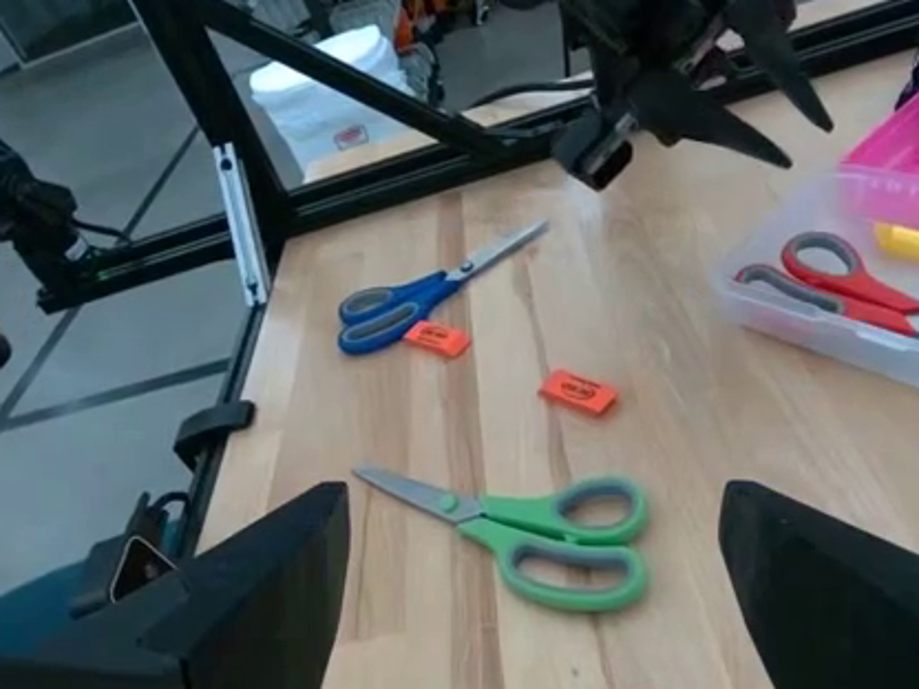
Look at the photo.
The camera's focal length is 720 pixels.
how far do the fingers have to go forward to get to the orange eraser located at (x=566, y=389)
A rough figure will do.

0.30 m

Which side of the fingers is the orange eraser located at (x=566, y=389) on, and how far over? A rough figure will do.

right 0.05 m

How far ahead along the tool axis is the blue scissors located at (x=381, y=312) from the TCP? A rough figure will do.

0.43 m

Operator question: is the blue scissors located at (x=381, y=312) to the gripper's left in this view? True or false?

true

